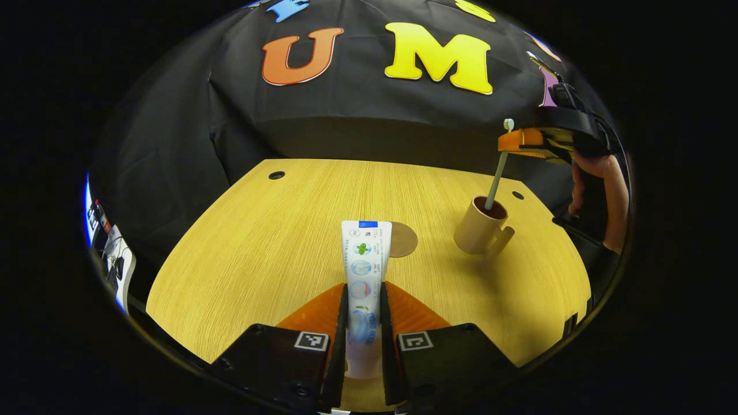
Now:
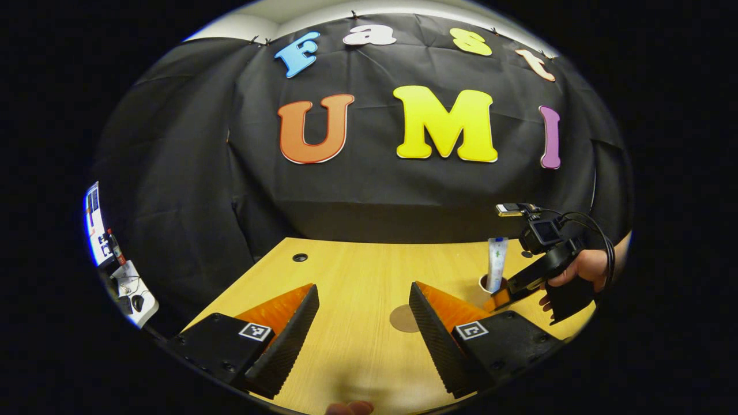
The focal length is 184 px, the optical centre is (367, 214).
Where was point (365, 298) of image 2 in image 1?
[343, 211]
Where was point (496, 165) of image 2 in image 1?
[491, 98]
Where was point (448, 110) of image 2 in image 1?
[443, 45]
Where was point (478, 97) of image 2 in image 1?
[476, 42]
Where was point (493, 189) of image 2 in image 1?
[487, 118]
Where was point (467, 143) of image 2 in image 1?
[460, 73]
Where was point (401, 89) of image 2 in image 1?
[394, 24]
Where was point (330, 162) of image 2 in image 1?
[313, 81]
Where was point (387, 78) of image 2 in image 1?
[381, 15]
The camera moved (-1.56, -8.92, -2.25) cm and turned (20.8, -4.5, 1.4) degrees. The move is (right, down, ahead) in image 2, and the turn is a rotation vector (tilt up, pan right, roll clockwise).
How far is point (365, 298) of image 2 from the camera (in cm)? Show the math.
Match in image 1: (343, 211)
Lens distortion: too large to triangulate
Depth ≈ 37.6 cm
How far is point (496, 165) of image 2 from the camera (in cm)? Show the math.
Match in image 1: (491, 98)
Lens distortion: too large to triangulate
Depth ≈ 49.8 cm
